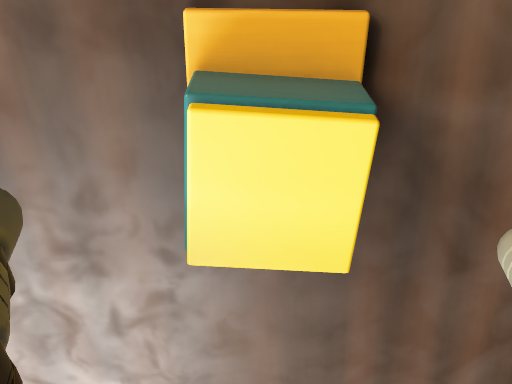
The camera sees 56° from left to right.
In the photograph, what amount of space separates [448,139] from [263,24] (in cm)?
12.2

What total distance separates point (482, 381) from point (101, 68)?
348mm

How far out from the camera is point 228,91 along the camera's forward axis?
8.30 inches

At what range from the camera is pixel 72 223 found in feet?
0.960

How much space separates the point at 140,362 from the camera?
35.2 centimetres

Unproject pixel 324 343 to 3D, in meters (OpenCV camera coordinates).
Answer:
(0.049, 0.109, 0.343)

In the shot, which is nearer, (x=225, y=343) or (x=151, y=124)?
(x=151, y=124)

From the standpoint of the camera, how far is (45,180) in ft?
0.913

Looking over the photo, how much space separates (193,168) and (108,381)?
23.1 centimetres

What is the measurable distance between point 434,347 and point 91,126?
10.98 inches

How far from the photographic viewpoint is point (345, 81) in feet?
0.783

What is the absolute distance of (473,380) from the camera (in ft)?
1.192

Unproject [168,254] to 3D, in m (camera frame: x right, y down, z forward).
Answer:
(-0.056, 0.040, 0.305)

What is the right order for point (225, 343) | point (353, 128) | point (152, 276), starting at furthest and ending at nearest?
point (225, 343)
point (152, 276)
point (353, 128)

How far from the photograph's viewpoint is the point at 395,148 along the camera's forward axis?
0.270 m

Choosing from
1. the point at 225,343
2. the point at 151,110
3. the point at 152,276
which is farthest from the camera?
the point at 225,343

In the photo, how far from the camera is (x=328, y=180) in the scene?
0.214 meters

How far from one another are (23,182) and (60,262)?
0.059 metres

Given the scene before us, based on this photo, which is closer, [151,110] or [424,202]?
[151,110]

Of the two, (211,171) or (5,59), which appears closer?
(211,171)

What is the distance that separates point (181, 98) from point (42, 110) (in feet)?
0.249

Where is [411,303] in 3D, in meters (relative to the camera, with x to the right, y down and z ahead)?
(0.106, 0.076, 0.326)

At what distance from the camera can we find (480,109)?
259 millimetres
